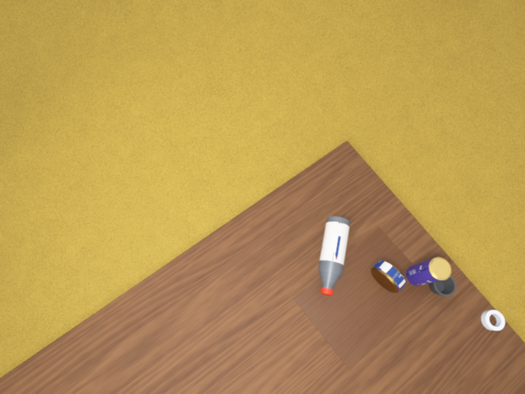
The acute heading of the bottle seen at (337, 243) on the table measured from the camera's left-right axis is 77°.
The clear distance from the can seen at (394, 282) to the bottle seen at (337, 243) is 2.8 inches.
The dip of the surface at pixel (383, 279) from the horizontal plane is 89°.
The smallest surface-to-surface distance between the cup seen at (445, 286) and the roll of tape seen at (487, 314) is 4.1 inches.
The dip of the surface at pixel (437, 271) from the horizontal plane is 1°.
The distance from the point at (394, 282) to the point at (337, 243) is 6.4 inches.
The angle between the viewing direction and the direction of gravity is 19°.
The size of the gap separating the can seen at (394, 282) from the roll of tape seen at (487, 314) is 9.0 inches.
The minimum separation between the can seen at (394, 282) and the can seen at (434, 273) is 1.2 inches.
